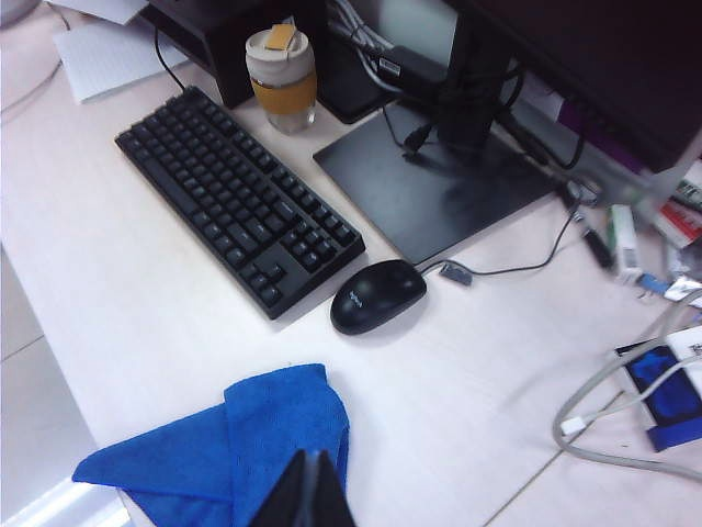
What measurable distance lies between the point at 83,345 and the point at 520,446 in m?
0.461

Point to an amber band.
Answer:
(285,97)

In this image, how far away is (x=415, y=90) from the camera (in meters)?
0.693

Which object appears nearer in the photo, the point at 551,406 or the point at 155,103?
the point at 551,406

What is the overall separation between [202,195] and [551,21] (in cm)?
43.1

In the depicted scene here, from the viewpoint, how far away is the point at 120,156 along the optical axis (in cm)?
69.9

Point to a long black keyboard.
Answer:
(236, 198)

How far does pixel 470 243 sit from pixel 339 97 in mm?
312

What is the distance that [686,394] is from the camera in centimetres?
46.1

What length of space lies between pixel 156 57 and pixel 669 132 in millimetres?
776

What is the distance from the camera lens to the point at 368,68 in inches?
30.03

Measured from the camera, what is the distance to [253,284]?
540 millimetres

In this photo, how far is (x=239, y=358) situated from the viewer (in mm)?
526

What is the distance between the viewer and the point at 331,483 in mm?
85

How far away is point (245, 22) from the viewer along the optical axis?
0.684 metres

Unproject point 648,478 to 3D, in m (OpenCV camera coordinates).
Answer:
(0.260, 0.193, 0.446)

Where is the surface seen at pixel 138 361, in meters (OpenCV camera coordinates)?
(-0.231, 0.105, 0.529)

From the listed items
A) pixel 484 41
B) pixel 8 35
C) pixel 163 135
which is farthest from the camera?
pixel 8 35

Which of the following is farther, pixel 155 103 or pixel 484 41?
pixel 155 103
